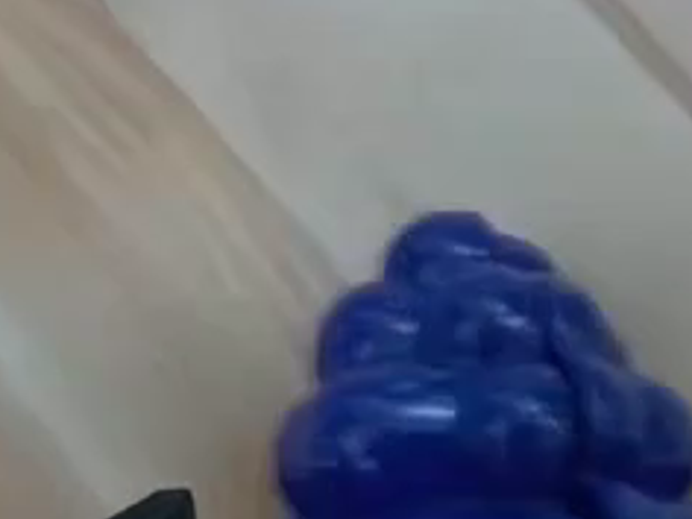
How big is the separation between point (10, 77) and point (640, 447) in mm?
98

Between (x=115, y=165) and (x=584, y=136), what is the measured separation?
0.201ft

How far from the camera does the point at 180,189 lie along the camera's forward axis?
12.8 centimetres

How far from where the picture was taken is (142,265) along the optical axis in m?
0.128

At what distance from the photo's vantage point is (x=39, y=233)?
132 mm

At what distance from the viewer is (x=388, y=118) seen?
0.401ft

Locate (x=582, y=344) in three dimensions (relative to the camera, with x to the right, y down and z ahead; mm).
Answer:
(22, 8, 88)

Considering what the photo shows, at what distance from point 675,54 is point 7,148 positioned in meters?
0.088

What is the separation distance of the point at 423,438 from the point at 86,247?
0.223 ft

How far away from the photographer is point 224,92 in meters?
0.128

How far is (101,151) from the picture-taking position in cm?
13.1

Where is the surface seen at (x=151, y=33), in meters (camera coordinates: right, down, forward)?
(-0.026, -0.030, 0.131)

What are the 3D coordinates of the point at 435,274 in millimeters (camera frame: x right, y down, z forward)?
(9, 2, 94)

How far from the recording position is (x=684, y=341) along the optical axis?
111 mm

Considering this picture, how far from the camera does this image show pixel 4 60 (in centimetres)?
13.6

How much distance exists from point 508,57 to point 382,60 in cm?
1.6

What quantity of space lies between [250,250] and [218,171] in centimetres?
1.1

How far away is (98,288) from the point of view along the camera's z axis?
129 mm
